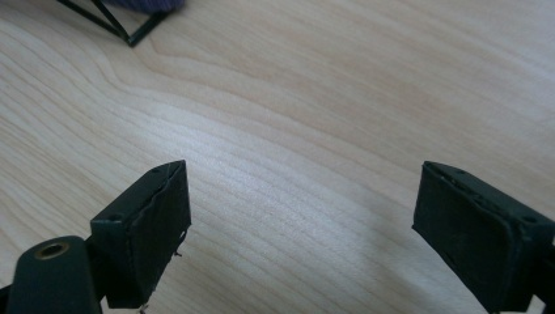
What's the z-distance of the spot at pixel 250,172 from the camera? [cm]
12.9
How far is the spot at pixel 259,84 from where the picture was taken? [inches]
5.8
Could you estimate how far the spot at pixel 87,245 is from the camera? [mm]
61
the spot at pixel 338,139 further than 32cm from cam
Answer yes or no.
No
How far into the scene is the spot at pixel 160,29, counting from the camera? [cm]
16.4
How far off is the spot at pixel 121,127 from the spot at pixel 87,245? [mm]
94
